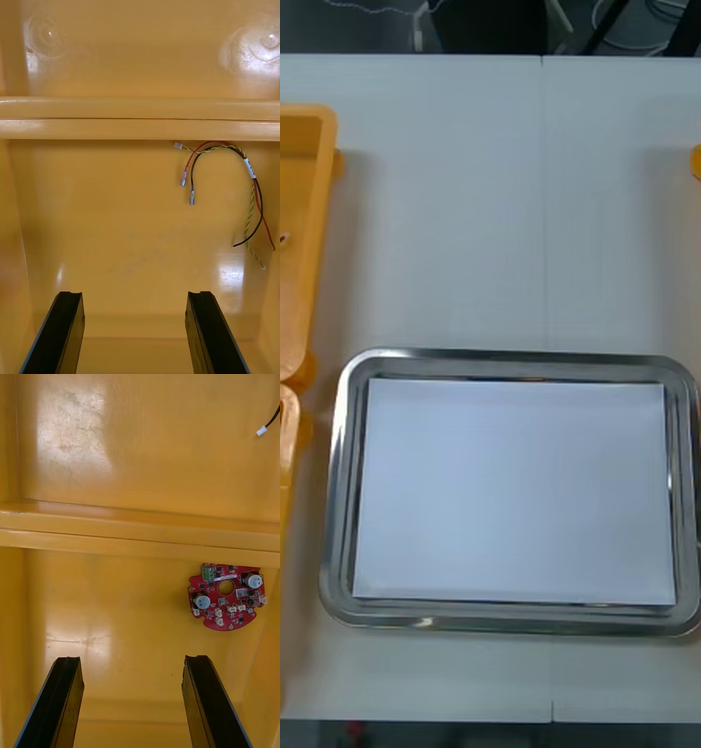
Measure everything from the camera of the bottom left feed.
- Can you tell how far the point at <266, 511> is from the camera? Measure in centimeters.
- 25.6 cm
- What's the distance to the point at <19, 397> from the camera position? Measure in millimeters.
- 218 mm
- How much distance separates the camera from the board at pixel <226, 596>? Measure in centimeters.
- 27.2 cm
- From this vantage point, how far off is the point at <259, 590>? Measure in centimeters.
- 27.0 cm
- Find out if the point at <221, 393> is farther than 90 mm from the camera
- yes
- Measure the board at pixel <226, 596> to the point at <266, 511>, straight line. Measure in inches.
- 4.2 in
